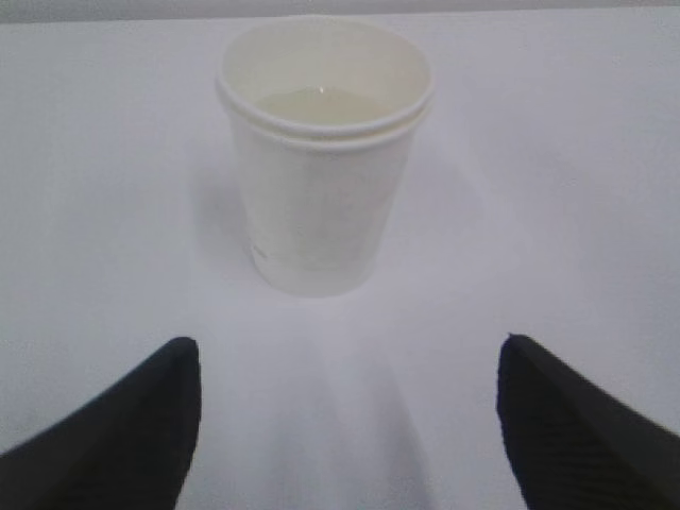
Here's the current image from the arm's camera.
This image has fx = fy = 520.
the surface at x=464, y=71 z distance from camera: 36.2 centimetres
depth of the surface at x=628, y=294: 22.0 centimetres
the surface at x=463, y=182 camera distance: 27.5 centimetres
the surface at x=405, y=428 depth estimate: 17.7 centimetres
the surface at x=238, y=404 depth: 18.0 centimetres
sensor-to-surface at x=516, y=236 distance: 24.6 centimetres
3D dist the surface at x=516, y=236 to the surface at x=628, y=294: 5.2 centimetres
